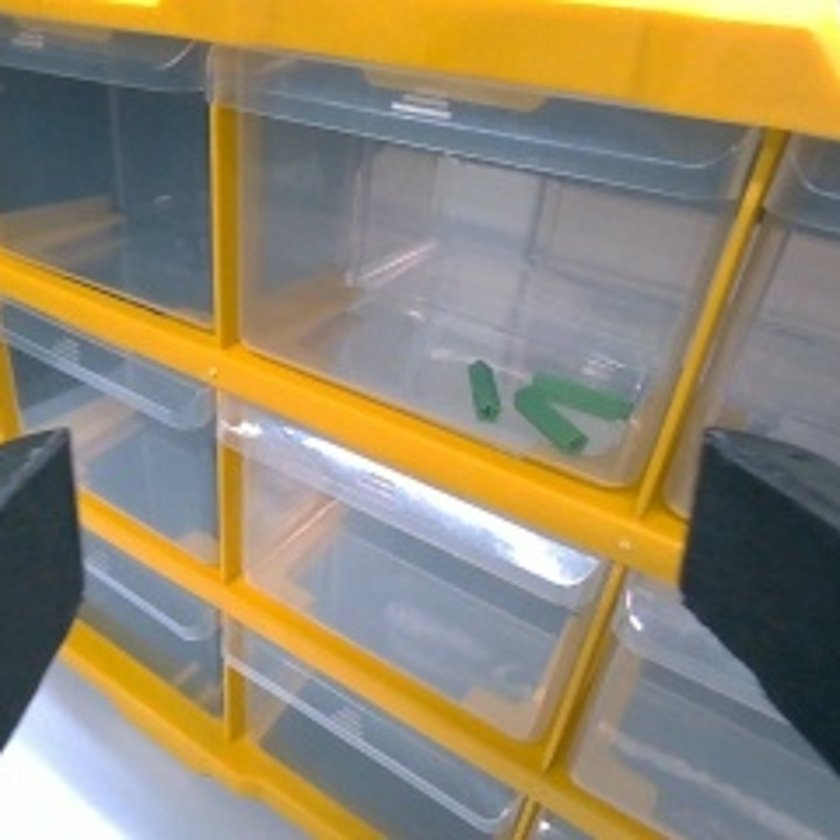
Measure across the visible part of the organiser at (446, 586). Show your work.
Actual size ≈ 11.1 cm
Opposite edges: (245, 510), (574, 657)
Size in pixels = √((574 − 245)² + (657 − 510)²) = 360 px
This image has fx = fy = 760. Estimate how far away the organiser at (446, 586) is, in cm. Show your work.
Distance = focal length × actual size ÷ size in pixels = 760 × 11.1 ÷ 360 = 23.4 cm
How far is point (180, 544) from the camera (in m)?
0.28
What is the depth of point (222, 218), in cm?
20.1
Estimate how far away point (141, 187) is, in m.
0.22
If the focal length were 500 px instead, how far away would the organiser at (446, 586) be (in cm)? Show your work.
Distance = focal length × actual size ÷ size in pixels = 500 × 11.1 ÷ 360 = 15.4 cm
